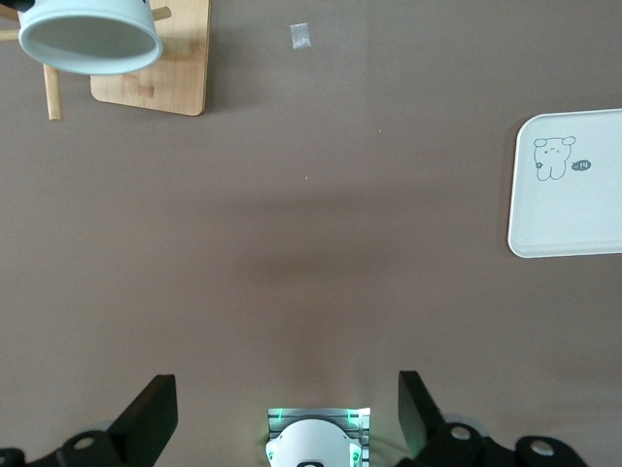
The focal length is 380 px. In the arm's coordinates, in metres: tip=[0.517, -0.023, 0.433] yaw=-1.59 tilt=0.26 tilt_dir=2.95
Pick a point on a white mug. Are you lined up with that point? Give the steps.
White mug: at (76, 36)
Where the gripper would land: (319, 182)
Gap right in the picture: about -0.182 m
Gap up in the picture: about 0.168 m
Picture right, in the arm's axes = (cos(yaw), sin(yaw)) = (cos(-1.59), sin(-1.59)) = (-0.019, -1.000)
Picture up, in the arm's axes = (-sin(yaw), cos(yaw)) = (1.000, -0.019)
Move = gap right * picture right + gap up * picture up = -0.182 * (-0.019, -1.000) + 0.168 * (1.000, -0.019) = (0.171, 0.179) m
New position = tip + move = (0.517, -0.023) + (0.171, 0.179) = (0.688, 0.156) m
Distance to move = sqrt(0.171^2 + 0.179^2) = 0.248 m
Lined up (within 0.02 m)? 0.248 >= 0.02, so no
